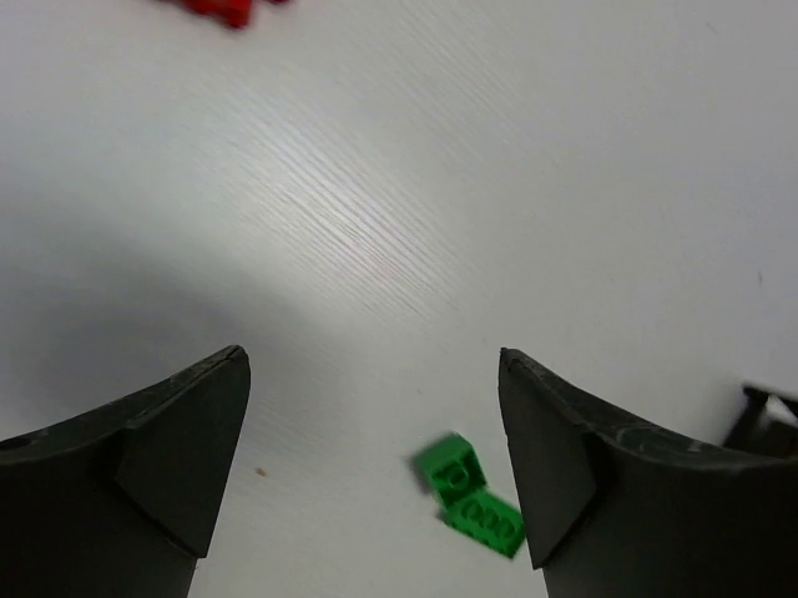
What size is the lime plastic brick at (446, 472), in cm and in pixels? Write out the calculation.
True span ≈ 3.3 cm
Edges: (429, 484), (476, 454)
Apparent span = sqrt((476 - 429)^2 + (484 - 454)^2) = 56 px
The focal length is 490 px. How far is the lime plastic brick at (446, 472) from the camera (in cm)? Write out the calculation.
Depth = focal length * true span / apparent span = 490 * 3.3 / 56 = 28.9 cm
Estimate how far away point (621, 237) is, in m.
0.338
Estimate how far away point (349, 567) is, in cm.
30.0
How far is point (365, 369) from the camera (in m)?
0.285
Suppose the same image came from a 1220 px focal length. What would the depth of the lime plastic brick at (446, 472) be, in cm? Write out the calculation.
Depth = focal length * true span / apparent span = 1220 * 3.3 / 56 = 71.9 cm
